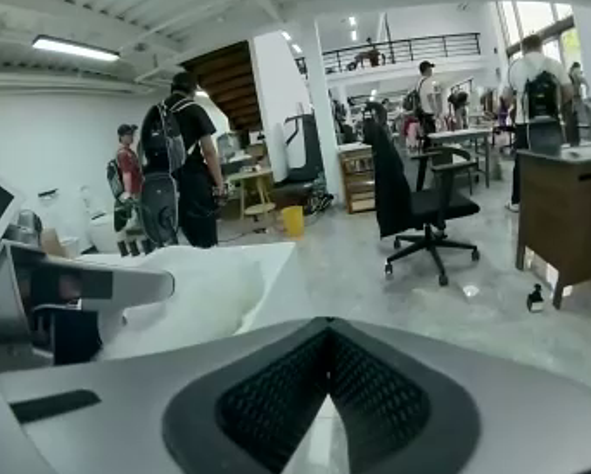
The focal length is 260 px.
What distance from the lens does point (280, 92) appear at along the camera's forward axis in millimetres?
4121

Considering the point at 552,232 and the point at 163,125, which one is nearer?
the point at 552,232

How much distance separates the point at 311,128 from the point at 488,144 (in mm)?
2493

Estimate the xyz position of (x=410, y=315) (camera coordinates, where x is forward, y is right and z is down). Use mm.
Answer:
(1270, 582, 422)

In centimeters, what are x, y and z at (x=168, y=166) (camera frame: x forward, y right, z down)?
(158.8, -83.0, -43.0)

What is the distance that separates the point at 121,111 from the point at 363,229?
4694mm

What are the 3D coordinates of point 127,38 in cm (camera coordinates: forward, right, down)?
(242.7, -218.5, -232.9)

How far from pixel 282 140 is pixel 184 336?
4.211 m

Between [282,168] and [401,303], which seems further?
[282,168]

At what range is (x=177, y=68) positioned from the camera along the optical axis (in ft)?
13.098

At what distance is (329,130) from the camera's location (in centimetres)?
326.1

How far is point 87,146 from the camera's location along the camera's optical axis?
3.569 metres

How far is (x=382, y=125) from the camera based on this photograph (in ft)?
4.152

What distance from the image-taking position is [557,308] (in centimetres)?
92.1

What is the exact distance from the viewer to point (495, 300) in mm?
1153

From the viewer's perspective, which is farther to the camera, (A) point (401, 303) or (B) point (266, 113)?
(B) point (266, 113)

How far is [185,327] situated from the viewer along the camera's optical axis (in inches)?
7.94

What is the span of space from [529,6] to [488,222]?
6.539m

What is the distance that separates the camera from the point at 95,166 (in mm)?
3749

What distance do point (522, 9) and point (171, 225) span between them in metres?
8.465

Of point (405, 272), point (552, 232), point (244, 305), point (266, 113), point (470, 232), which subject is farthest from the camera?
point (266, 113)

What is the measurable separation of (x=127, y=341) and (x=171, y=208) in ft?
5.479

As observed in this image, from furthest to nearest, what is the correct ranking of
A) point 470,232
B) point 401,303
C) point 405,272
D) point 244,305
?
point 470,232 → point 405,272 → point 401,303 → point 244,305
